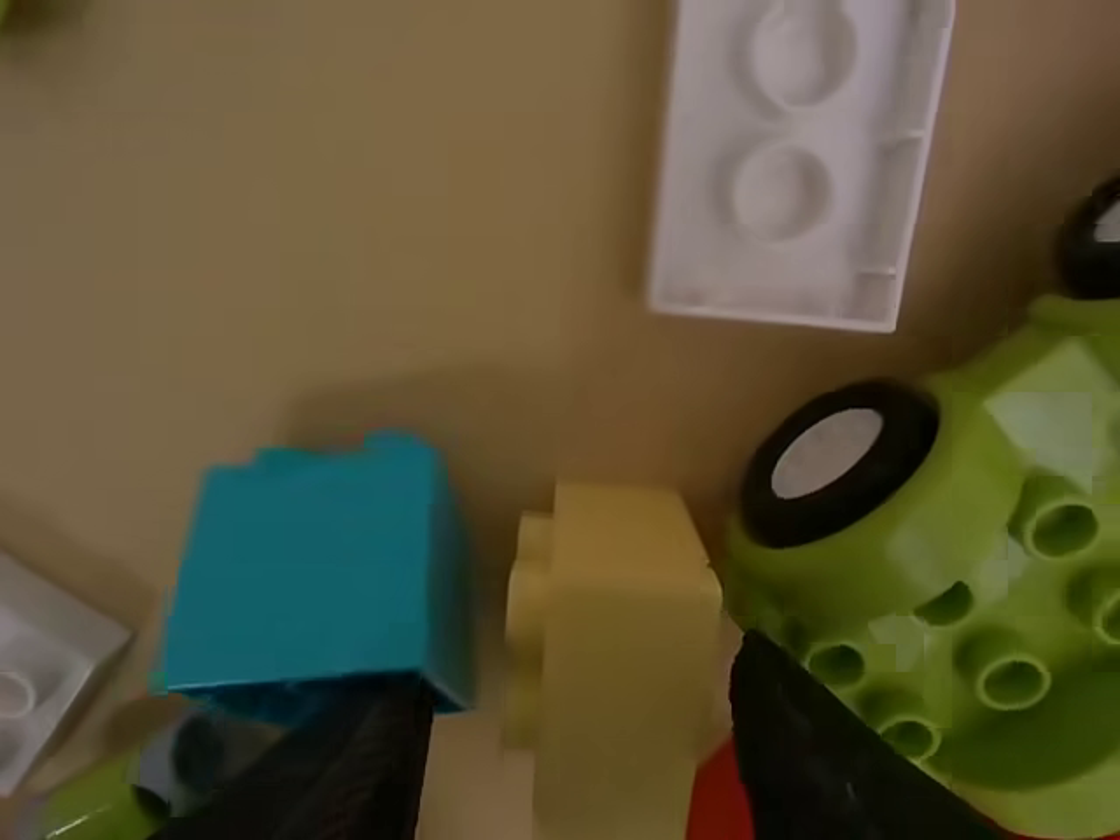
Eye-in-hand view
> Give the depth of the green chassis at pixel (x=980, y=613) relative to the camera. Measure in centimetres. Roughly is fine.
8 centimetres.
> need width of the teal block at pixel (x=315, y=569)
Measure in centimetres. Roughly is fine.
4 centimetres.
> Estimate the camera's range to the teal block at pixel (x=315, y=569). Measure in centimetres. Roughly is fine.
8 centimetres.
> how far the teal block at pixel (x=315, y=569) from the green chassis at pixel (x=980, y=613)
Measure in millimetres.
82 millimetres.
